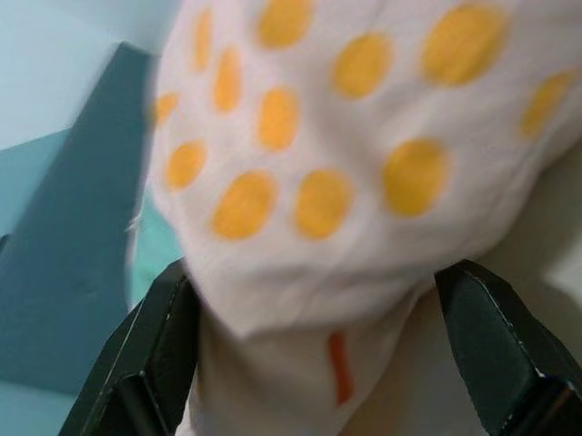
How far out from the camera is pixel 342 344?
0.266 ft

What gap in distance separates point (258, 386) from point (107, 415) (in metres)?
0.033

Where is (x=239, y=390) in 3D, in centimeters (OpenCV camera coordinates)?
(-1.2, 4.1, 8.6)

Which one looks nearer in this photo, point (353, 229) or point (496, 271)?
point (353, 229)

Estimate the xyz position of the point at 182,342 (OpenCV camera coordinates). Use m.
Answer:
(-0.024, 0.029, 0.082)

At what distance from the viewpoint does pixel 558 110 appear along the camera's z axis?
0.067m

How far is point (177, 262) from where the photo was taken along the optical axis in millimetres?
90

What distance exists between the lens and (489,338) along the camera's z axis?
0.081 m

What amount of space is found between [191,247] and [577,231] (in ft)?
0.308

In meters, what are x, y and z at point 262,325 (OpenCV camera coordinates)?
(-0.006, 0.024, 0.077)

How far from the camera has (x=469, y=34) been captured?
0.062 m

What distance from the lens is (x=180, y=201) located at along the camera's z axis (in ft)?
0.268

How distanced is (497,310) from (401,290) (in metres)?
0.021

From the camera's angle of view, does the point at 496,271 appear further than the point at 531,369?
Yes

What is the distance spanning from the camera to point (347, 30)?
67mm

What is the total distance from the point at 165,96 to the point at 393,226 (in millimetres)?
66

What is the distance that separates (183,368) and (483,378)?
0.068 meters

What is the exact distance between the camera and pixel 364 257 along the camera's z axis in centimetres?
6.9

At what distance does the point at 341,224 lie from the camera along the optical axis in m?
0.069

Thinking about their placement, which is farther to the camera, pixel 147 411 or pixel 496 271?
pixel 496 271

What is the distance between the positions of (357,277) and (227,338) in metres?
0.033
